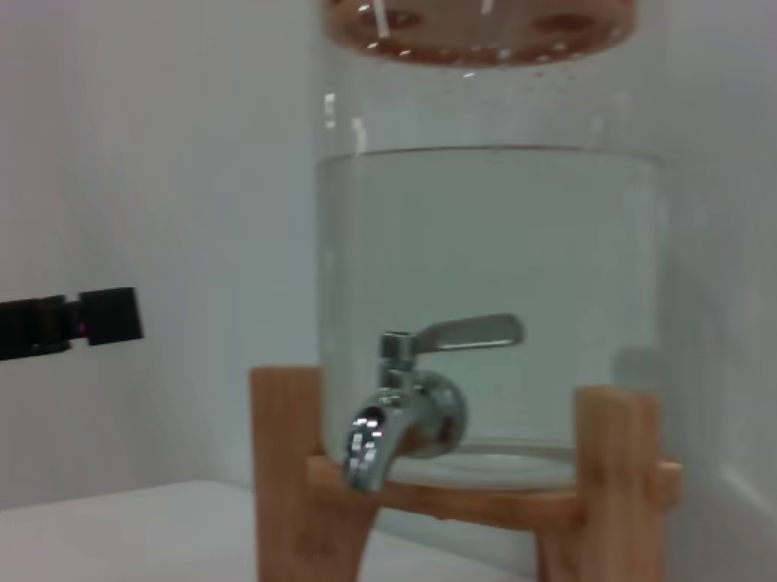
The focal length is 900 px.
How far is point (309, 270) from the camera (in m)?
0.71
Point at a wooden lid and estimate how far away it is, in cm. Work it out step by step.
Position in the image: (451, 33)
Edge pixels: (330, 33), (629, 33)
Span in pixels = 629 - 330 = 299 px
Physical span ~ 11.8 cm
Depth = focal length * physical span / span in pixels = 900 * 11.8 / 299 = 35.5 cm
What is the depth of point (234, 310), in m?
0.79
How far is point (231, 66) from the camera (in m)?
0.76
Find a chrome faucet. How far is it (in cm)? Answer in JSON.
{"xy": [413, 418], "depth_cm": 32.1}
